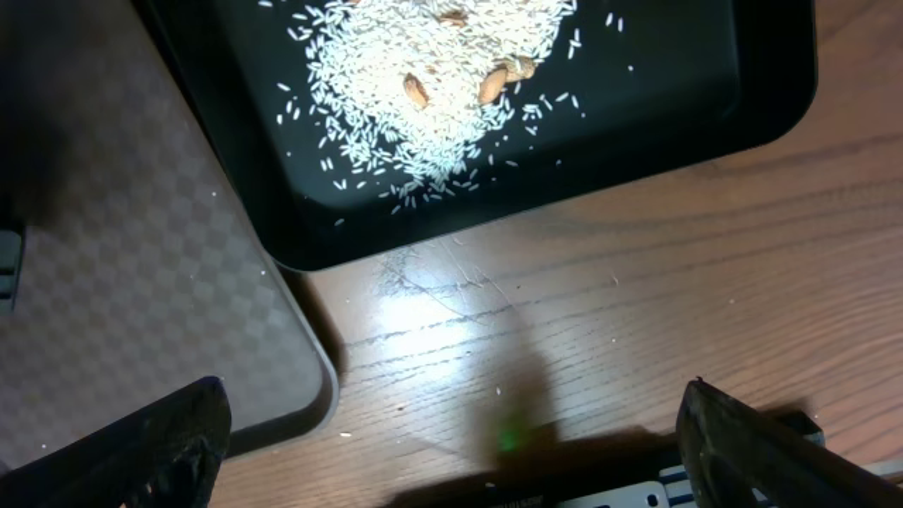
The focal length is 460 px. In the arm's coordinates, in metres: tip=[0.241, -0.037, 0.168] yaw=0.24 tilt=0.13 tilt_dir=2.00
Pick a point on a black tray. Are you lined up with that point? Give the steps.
Black tray: at (713, 93)
Where the gripper would land: (455, 237)
Gap right in the picture: about 0.135 m
Gap up in the picture: about 0.070 m
Picture right, in the arm's axes = (cos(yaw), sin(yaw)) = (cos(0.24), sin(0.24)) = (0.971, 0.238)
Picture up, in the arm's axes = (-sin(yaw), cos(yaw)) = (-0.238, 0.971)
Move = gap right * picture right + gap up * picture up = 0.135 * (0.971, 0.238) + 0.070 * (-0.238, 0.971) = (0.114, 0.100) m
New position = tip + move = (0.241, -0.037) + (0.114, 0.100) = (0.355, 0.063) m
Distance to move = sqrt(0.114^2 + 0.100^2) = 0.152 m
Lined up (within 0.02 m)? 0.152 >= 0.02, so no
